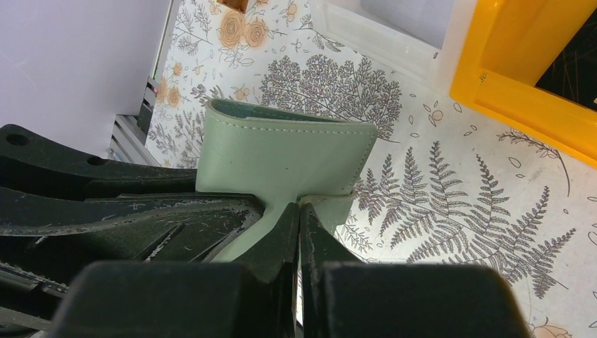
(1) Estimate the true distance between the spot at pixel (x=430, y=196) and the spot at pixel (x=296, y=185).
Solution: 13.5 cm.
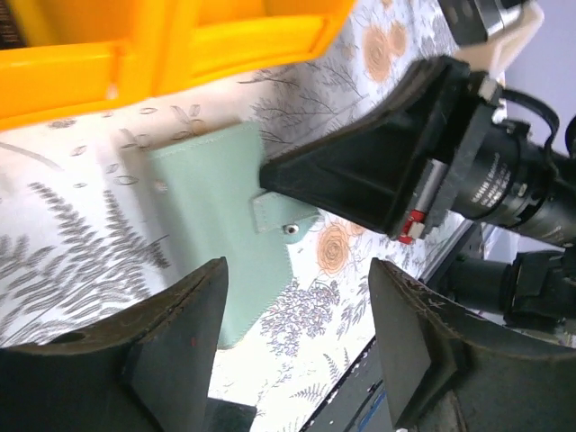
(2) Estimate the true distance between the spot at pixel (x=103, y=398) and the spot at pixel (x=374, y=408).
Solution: 36.3 cm.
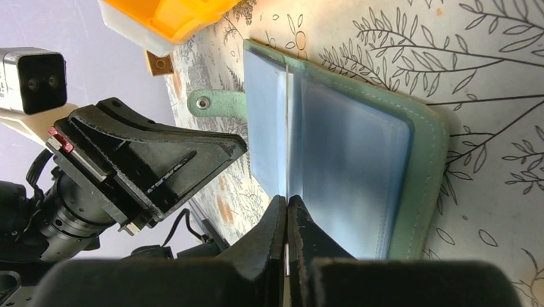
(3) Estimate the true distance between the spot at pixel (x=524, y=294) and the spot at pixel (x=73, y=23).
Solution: 78.6 cm.
